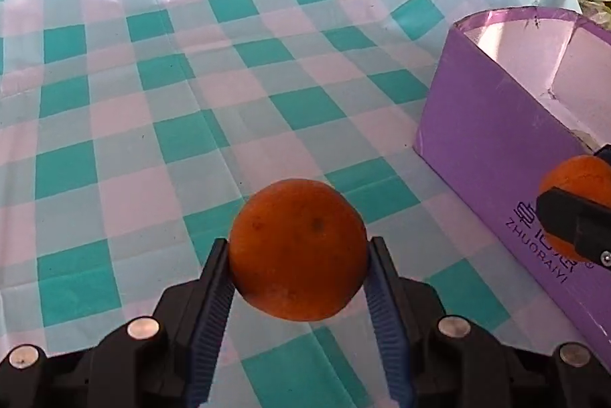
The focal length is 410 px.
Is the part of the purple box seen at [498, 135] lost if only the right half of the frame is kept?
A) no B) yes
A
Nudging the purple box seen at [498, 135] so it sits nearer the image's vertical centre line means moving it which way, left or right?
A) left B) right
A
